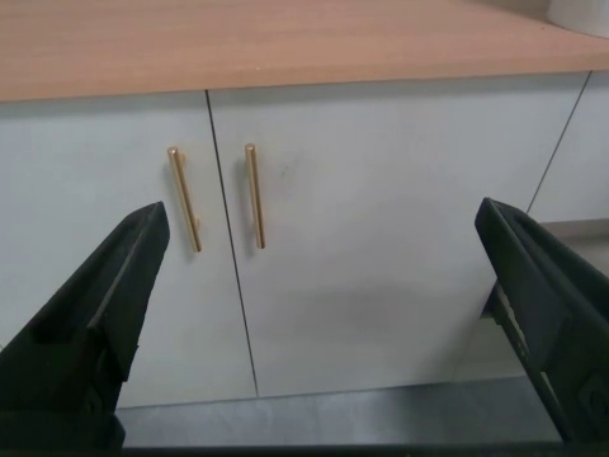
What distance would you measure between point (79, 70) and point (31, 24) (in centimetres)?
22.4

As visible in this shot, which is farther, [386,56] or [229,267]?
[229,267]

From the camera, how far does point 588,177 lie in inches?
18.74

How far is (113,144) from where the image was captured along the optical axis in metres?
0.372

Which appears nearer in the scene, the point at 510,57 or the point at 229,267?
the point at 510,57

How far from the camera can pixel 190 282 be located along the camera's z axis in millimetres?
498

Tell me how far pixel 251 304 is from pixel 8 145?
317 millimetres

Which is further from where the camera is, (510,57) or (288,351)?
(288,351)

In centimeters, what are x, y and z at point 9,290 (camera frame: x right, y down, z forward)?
(-34.6, 7.2, 47.0)

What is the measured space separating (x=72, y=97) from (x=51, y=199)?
0.117 meters

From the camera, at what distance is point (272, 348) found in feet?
2.021

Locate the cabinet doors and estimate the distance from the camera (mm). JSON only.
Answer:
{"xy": [251, 196], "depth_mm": 402}

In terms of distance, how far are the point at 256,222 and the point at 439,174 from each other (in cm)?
20.0

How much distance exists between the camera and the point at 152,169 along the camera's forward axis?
394 mm

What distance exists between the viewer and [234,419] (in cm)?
83.8

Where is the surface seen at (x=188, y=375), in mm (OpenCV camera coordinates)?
(-181, 227, 633)

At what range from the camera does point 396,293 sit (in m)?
0.568

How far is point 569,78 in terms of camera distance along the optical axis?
389mm
